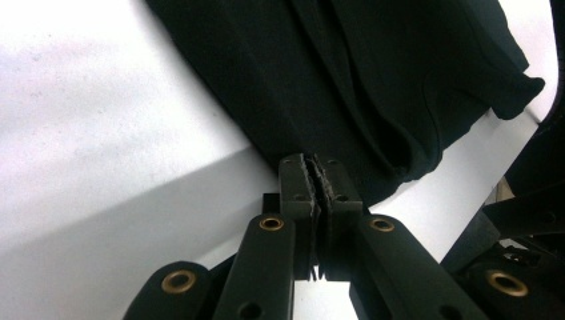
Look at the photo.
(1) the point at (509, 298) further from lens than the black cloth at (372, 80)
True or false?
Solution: False
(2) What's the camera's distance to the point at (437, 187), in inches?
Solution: The depth of the point at (437, 187) is 7.5in.
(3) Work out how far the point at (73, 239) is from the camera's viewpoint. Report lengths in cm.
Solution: The point at (73, 239) has a depth from the camera of 8.7cm.
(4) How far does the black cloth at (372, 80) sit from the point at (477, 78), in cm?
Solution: Measured in 3D, the distance from the point at (477, 78) to the black cloth at (372, 80) is 11.9cm.
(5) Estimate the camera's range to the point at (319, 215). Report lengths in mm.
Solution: The depth of the point at (319, 215) is 83mm.
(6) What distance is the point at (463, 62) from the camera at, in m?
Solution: The point at (463, 62) appears at a camera distance of 0.224m.
